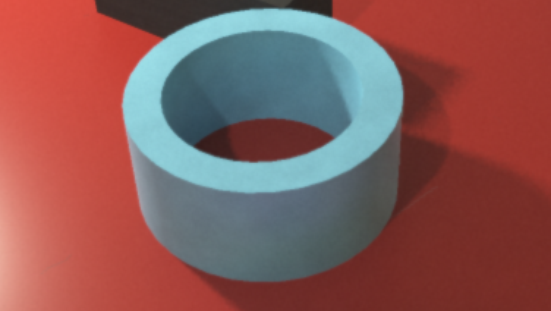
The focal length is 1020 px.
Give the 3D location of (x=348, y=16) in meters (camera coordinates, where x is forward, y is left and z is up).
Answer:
(0.497, -0.035, 0.067)

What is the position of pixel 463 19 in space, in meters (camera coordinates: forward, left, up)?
(0.491, -0.088, 0.064)

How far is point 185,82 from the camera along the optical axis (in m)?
0.41

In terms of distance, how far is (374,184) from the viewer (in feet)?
1.23

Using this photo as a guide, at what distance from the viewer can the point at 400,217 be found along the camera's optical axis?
1.324 feet

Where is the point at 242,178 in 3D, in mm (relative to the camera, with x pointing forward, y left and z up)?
(354, 11, -8)

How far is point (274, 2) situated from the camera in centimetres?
43.4

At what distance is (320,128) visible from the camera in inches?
17.36

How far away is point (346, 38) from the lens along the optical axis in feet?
1.34

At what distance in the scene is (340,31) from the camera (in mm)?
411

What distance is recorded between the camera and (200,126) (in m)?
0.43

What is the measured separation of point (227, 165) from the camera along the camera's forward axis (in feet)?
1.18
